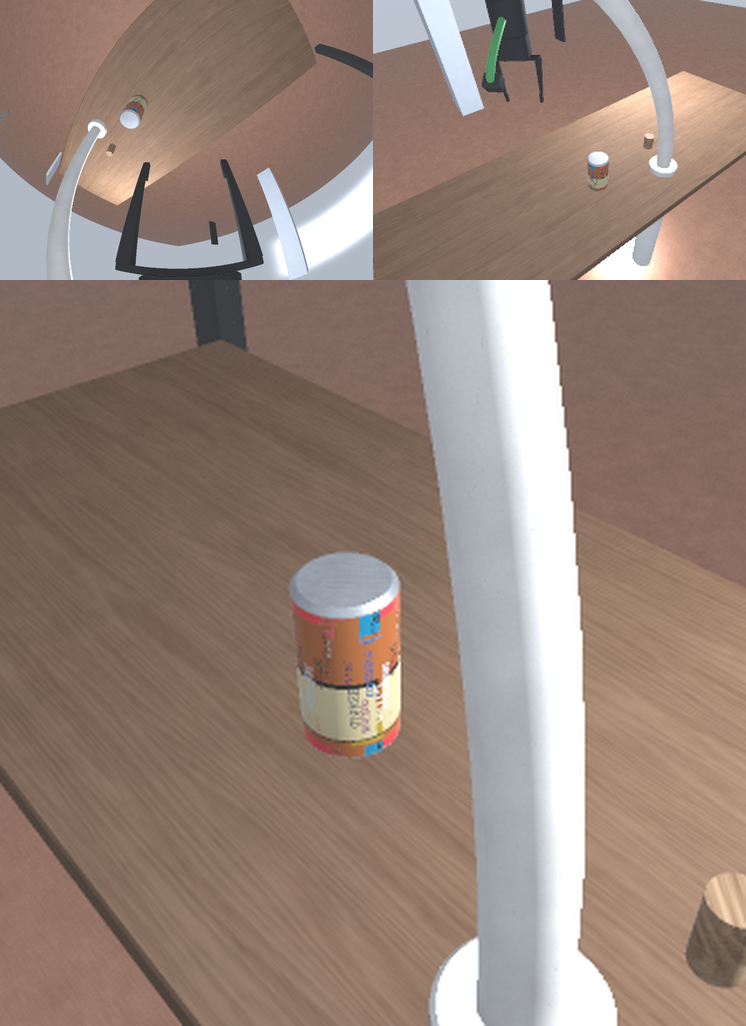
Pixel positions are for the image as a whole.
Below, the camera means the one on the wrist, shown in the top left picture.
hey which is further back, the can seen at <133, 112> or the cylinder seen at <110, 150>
the cylinder
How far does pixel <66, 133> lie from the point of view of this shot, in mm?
1319 mm
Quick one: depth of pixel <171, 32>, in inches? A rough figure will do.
14 in
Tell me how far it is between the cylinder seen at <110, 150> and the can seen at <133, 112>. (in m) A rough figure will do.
0.29 m
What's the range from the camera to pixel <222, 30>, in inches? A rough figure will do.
14 in
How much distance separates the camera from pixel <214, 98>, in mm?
500 mm
